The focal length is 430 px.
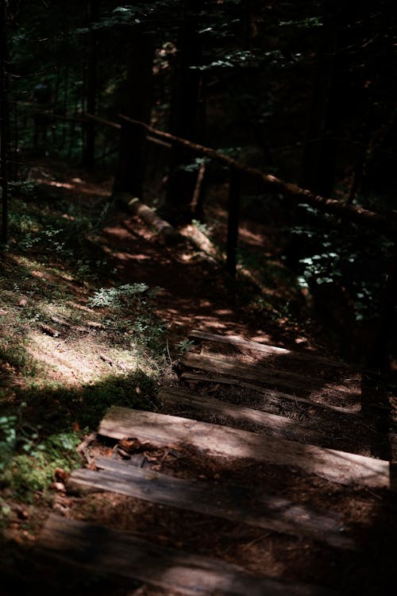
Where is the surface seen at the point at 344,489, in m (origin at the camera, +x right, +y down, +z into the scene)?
(0.96, 1.25, 2.82)

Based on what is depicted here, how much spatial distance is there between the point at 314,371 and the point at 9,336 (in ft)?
11.2

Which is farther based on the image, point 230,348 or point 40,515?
point 230,348

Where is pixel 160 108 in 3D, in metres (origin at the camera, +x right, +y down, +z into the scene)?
(-1.42, -7.13, 16.28)

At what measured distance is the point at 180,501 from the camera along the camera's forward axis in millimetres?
2525

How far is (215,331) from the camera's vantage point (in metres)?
6.18

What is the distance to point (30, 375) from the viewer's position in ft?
11.6

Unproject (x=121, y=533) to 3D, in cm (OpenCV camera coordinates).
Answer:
(-40, 121, 222)

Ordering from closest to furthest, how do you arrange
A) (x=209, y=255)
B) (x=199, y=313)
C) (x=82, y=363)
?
(x=82, y=363) → (x=199, y=313) → (x=209, y=255)

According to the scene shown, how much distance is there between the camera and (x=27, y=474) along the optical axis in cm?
253

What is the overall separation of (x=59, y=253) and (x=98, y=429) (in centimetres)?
430

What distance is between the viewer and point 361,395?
4.67 m

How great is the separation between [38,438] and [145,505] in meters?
0.88

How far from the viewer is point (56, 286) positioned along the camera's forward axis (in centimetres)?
549

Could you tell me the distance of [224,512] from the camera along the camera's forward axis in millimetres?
2486

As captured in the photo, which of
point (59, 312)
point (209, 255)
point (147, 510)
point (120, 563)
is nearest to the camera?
point (120, 563)

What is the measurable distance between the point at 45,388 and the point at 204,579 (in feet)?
6.47

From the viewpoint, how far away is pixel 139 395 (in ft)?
12.5

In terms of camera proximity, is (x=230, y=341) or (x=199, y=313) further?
(x=199, y=313)

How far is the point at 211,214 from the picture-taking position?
1415 cm

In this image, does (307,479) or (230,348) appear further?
(230,348)

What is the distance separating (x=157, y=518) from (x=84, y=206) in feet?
28.4

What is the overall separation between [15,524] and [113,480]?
0.58 m
